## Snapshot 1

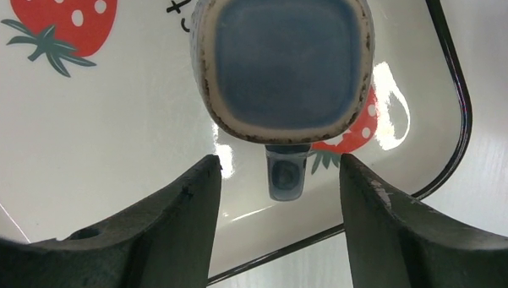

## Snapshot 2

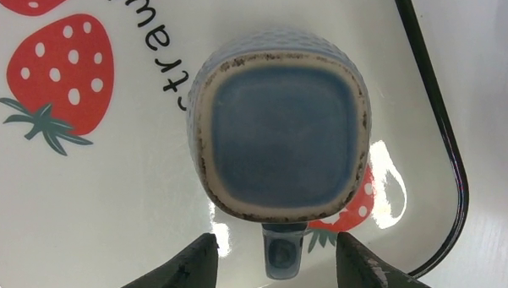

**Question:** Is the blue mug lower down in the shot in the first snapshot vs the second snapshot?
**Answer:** no

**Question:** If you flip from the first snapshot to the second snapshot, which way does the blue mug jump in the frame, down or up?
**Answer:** down

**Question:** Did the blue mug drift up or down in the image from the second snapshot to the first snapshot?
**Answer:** up

